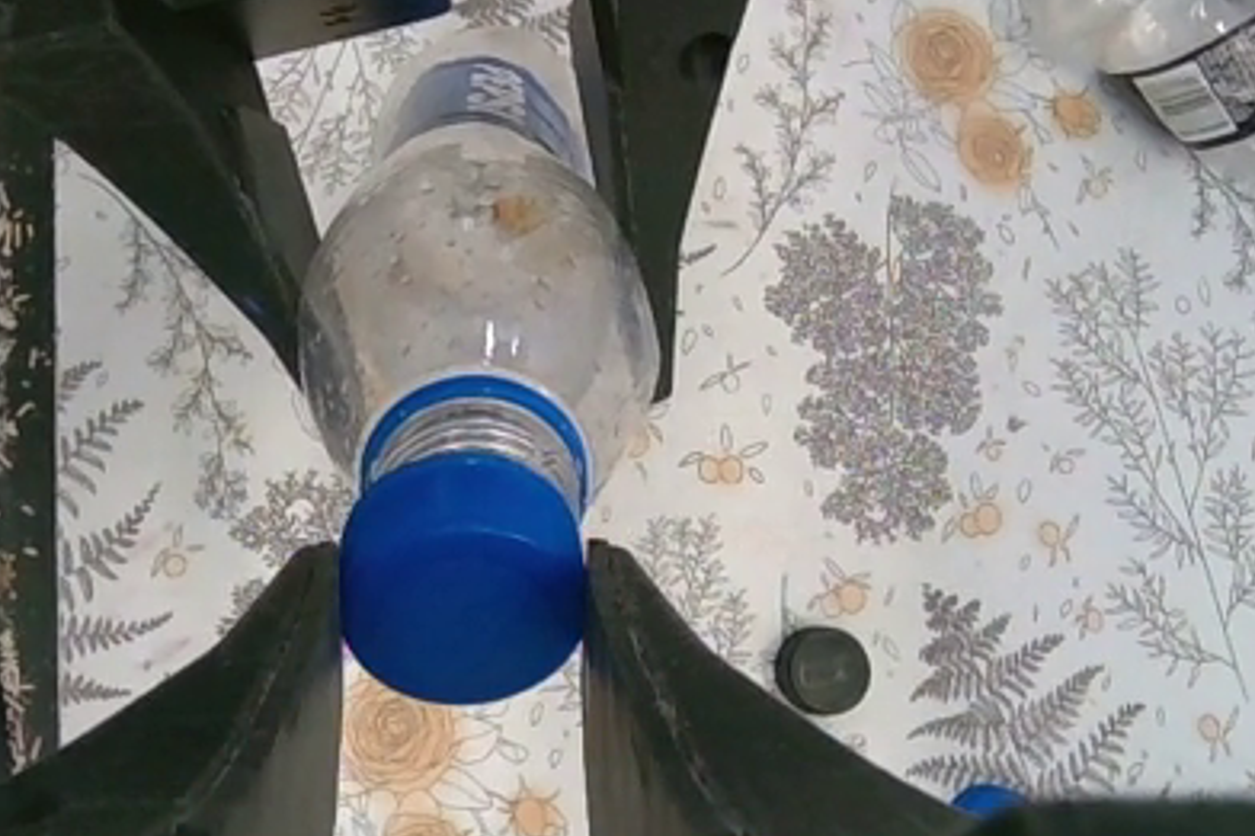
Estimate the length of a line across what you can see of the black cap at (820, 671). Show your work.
Real size: about 3.2 cm
Edges: (776, 671), (869, 671)
Size in the image = 869 - 776 = 93 px
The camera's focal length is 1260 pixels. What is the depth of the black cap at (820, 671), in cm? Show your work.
Depth = focal length * real size / size in the image = 1260 * 3.2 / 93 = 43.4 cm
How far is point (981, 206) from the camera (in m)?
0.474
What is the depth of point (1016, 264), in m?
0.471
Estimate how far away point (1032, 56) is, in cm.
48.9
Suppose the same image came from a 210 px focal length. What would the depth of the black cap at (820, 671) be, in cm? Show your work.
Depth = focal length * real size / size in the image = 210 * 3.2 / 93 = 7.2 cm
